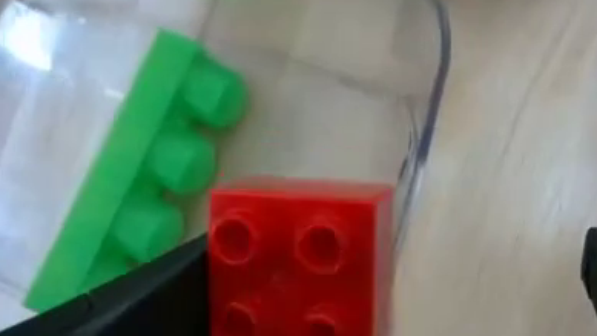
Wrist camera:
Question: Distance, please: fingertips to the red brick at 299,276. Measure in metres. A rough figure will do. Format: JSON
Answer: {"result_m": 0.03}

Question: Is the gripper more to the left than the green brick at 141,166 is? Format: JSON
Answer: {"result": false}

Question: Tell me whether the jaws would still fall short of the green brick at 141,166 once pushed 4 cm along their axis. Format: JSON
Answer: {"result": true}

